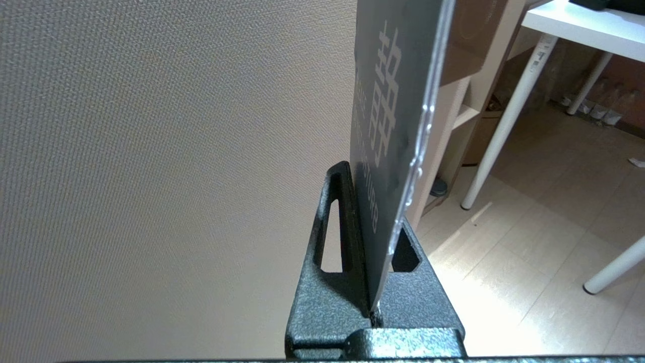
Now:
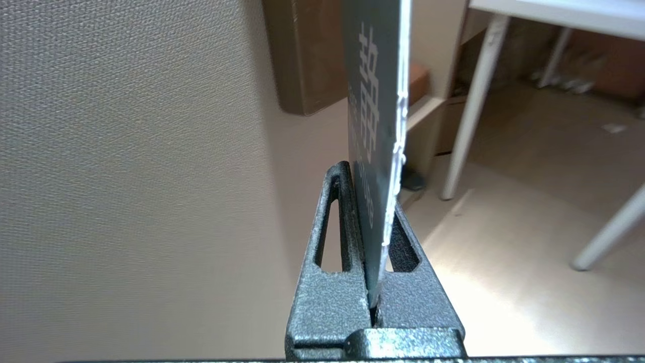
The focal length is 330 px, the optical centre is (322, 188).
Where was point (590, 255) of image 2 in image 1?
[603, 280]
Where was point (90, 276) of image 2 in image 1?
[250, 188]
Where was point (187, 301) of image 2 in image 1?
[291, 233]
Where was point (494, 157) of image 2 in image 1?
[517, 174]
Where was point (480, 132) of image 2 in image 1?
[506, 150]
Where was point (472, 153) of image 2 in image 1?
[496, 168]
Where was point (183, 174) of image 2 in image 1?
[331, 119]
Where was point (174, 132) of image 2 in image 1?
[338, 84]
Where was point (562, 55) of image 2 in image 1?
[597, 84]
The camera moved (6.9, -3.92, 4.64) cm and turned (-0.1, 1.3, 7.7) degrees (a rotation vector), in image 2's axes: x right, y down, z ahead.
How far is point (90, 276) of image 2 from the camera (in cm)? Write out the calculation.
Match in image 1: (250, 188)
Lens distortion: small
With the camera's turn undone = (250, 188) rotated by (0.1, -1.3, -7.7) degrees = (243, 198)
Disparity in x = 243 − 90 = 153 px
Pixels from centre = 243 − 322 = -79 px
Depth = (focal length × move right − pixels from centre × move ahead) / disparity = (330 × 6.9 − (-79) × 4.64) / 153 = (2277 − (-366.56)) / 153 = 2643.56 / 153 = 17.3 cm
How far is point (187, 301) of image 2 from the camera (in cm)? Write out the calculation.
Match in image 1: (291, 233)
Lens distortion: small
With the camera's turn undone = (291, 233) rotated by (0.1, -1.3, -7.7) degrees = (290, 237)
Disparity in x = 290 − 187 = 103 px
Pixels from centre = 290 − 322 = -32 px
Depth = (focal length × move right − pixels from centre × move ahead) / disparity = (330 × 6.9 − (-32) × 4.64) / 103 = (2277 − (-148.48)) / 103 = 2425.48 / 103 = 23.5 cm
